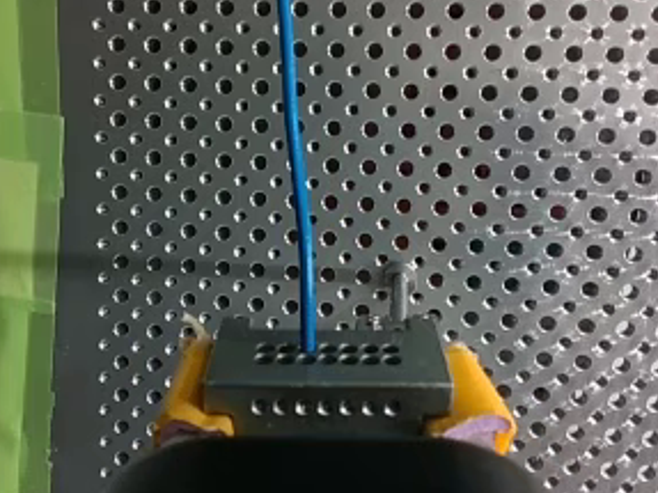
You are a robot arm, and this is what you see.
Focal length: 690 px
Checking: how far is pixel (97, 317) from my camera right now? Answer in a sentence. That's 40.2 cm.
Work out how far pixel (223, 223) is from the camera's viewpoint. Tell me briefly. 38.6 cm from the camera.
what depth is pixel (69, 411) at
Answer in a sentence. I'd estimate 41.2 cm.
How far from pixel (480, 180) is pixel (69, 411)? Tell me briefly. Straight line: 27.5 cm.
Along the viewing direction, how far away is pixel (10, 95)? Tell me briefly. 38.9 cm or so.
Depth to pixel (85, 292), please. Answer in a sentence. I'd estimate 40.0 cm.
